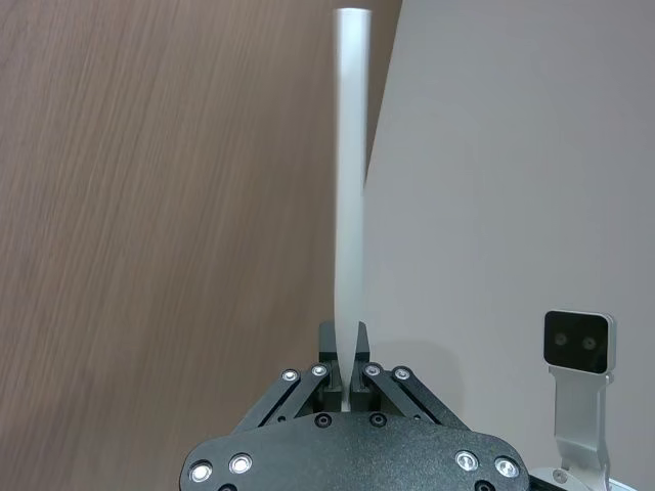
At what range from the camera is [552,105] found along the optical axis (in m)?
0.72

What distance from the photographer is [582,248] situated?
67.5 cm

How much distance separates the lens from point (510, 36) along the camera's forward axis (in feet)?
2.49

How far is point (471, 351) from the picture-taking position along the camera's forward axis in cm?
72.6

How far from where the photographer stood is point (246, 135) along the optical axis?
435mm

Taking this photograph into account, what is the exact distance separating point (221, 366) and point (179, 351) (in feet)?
0.27

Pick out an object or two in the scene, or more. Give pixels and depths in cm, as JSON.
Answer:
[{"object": "straw", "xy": [350, 184], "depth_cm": 15.3}]

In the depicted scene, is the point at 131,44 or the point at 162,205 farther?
the point at 162,205

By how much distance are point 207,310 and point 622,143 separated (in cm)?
71.2

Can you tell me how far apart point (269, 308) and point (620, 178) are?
61.2cm

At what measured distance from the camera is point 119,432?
33.9 cm

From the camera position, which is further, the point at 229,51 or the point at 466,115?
the point at 466,115

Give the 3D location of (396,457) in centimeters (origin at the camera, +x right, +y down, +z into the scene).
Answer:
(2.1, 6.3, 11.9)

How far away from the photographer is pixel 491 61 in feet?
2.51

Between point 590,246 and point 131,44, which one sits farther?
point 590,246

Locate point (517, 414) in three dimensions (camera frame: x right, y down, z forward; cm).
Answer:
(32.9, 28.9, 68.9)

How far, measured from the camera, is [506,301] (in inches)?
28.09

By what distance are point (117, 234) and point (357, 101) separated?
0.777 feet
